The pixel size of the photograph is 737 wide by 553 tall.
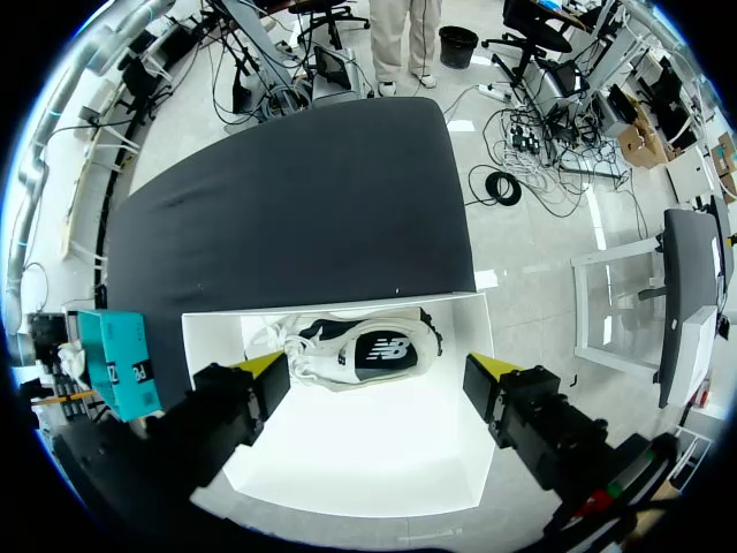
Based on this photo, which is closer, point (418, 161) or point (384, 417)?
point (384, 417)

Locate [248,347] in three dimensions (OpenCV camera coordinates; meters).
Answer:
(-0.230, 0.141, 0.373)

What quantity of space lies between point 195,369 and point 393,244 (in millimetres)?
353

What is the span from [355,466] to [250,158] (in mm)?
635

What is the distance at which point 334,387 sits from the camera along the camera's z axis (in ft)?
0.854

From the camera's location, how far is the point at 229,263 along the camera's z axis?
0.398 meters

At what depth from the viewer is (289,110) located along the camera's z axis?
1063mm

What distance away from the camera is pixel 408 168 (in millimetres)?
380

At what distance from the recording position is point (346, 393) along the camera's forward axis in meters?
0.352

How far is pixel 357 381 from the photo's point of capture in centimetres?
25.2

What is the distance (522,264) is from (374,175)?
1.014m

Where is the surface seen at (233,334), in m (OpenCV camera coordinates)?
(-0.247, 0.114, 0.352)

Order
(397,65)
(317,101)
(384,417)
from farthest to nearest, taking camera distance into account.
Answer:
(397,65) > (317,101) > (384,417)

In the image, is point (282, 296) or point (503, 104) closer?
point (282, 296)

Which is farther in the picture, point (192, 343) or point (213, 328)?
point (213, 328)

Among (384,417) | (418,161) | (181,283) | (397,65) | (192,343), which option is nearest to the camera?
(192,343)

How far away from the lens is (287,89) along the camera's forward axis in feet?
3.114

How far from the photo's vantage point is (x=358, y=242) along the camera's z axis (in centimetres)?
37.6

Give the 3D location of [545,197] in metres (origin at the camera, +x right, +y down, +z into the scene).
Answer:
(0.941, -0.398, 1.079)

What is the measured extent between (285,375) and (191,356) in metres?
0.257

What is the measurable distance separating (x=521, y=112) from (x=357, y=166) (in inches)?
57.86

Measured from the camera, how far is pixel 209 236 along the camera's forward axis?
0.410 m

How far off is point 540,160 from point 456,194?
122.0 cm
